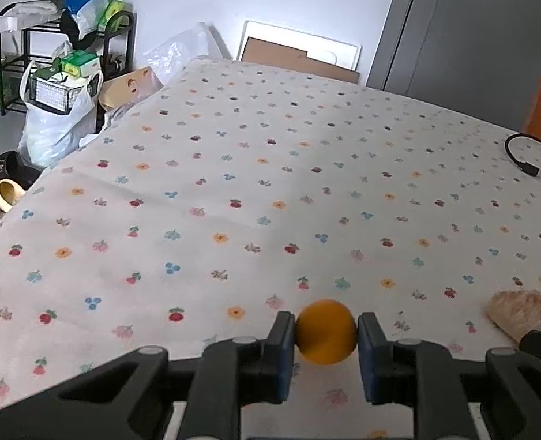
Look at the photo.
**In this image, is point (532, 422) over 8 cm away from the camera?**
Nope.

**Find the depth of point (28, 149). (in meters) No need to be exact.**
1.47 m.

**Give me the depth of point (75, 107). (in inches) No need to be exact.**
54 in.

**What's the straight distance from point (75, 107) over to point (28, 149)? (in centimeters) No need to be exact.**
29 cm.

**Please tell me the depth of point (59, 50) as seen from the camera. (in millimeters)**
1543 mm.

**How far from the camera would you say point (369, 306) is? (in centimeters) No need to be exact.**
20 cm.

